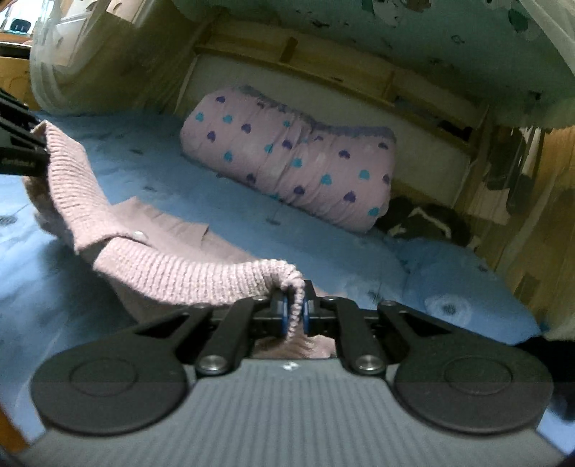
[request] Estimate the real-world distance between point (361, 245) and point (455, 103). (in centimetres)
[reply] Approx. 109.6 cm
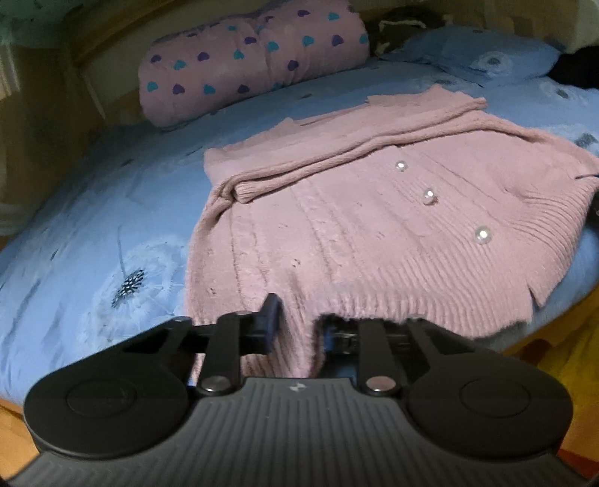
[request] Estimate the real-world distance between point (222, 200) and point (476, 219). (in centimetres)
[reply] Approx. 26.5 cm
